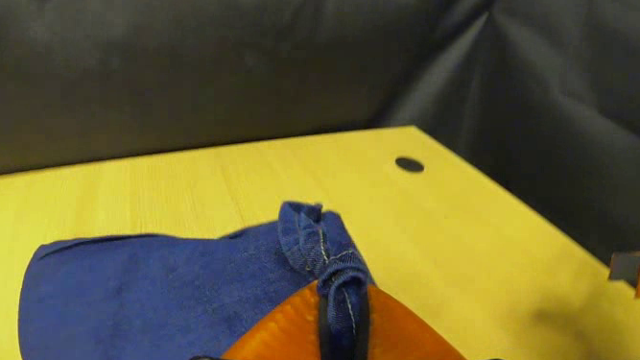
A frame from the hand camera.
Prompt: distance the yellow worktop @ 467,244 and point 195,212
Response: Roughly 14.1 inches.

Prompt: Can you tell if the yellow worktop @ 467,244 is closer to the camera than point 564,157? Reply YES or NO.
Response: YES.

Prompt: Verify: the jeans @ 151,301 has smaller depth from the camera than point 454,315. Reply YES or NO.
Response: YES.

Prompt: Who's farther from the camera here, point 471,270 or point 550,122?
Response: Point 550,122.

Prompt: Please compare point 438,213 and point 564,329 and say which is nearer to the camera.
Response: Point 564,329.

